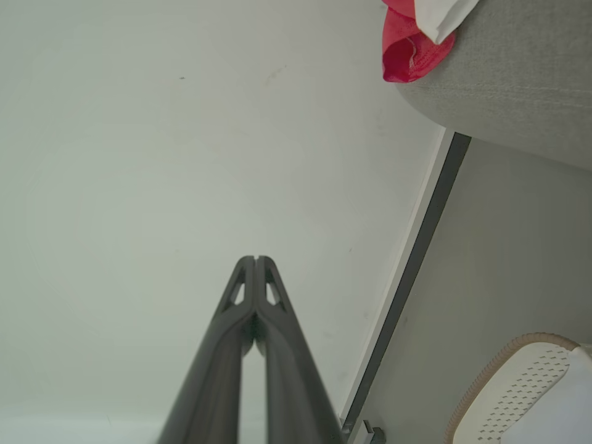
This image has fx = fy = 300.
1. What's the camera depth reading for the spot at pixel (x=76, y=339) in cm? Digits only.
73.0
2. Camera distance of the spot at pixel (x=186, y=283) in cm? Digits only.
72.1
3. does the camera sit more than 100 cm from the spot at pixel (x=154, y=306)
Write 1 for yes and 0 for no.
0
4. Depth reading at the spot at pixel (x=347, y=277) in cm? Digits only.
79.9
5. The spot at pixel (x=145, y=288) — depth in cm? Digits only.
70.6
